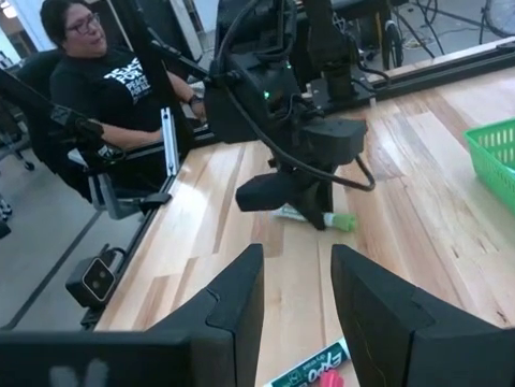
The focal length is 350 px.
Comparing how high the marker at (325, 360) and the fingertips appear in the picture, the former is lower.
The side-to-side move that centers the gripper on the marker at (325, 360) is 4.0 cm right.
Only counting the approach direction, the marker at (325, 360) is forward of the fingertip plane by 12.4 cm.
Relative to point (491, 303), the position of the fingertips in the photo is higher.
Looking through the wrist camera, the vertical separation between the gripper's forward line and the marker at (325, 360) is 17.2 cm down.
